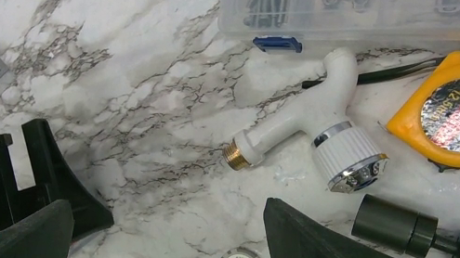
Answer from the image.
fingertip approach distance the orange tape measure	0.06 m
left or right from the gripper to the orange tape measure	right
